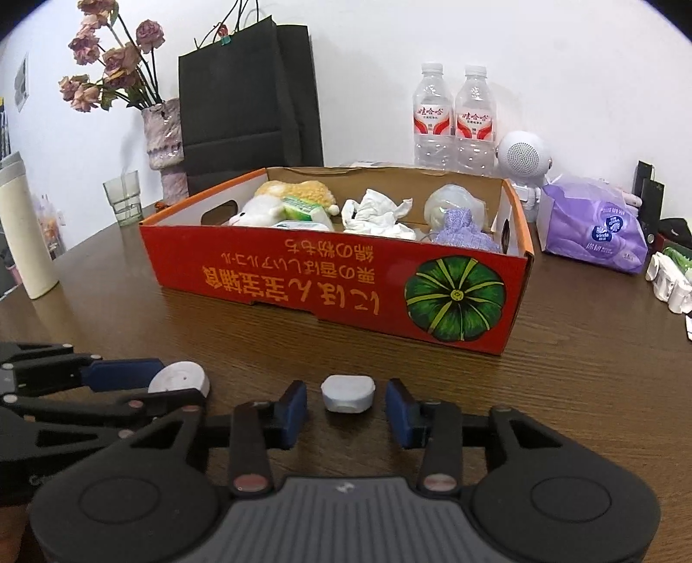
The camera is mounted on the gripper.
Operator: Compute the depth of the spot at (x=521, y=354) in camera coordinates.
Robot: I'd say 0.188m.
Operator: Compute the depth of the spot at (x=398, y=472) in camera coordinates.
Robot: I'd say 0.133m.
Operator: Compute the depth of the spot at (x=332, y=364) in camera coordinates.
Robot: I'd say 0.195m.
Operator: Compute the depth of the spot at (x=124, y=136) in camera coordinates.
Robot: I'd say 0.697m.
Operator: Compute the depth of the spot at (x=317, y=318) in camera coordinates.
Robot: I'd say 0.232m.
